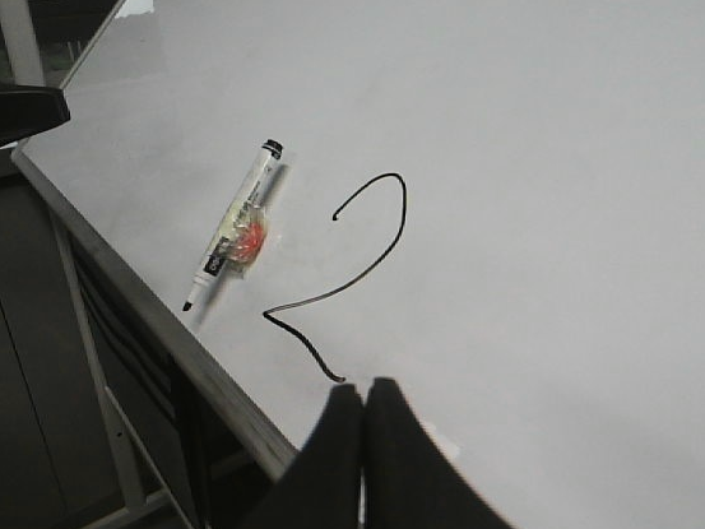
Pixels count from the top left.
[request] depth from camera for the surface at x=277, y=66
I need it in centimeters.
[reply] 54.6 cm.
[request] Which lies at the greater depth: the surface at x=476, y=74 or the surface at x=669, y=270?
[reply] The surface at x=476, y=74.
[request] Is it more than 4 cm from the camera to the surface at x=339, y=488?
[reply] Yes.
